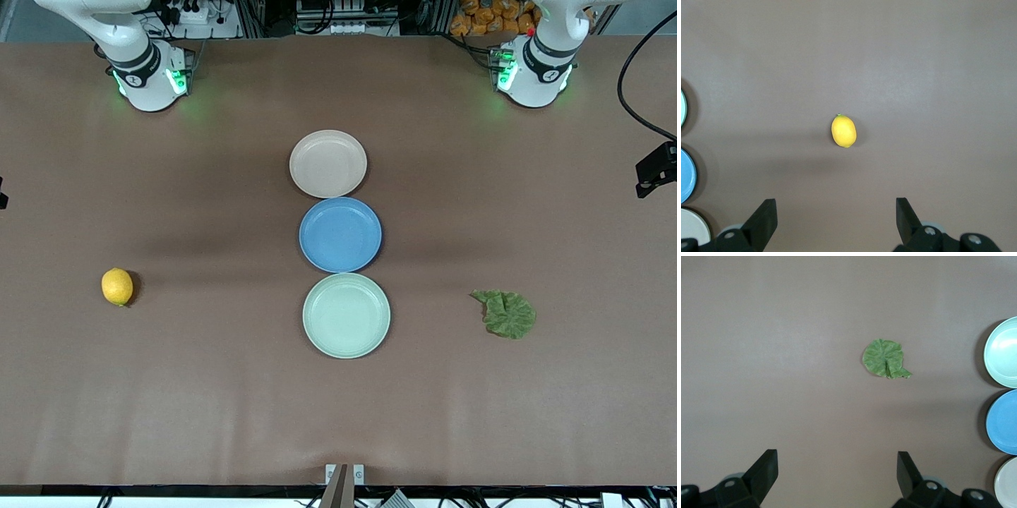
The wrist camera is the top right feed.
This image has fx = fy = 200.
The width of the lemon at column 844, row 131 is 8.2 centimetres.
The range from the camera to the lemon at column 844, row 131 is 52.7 centimetres.
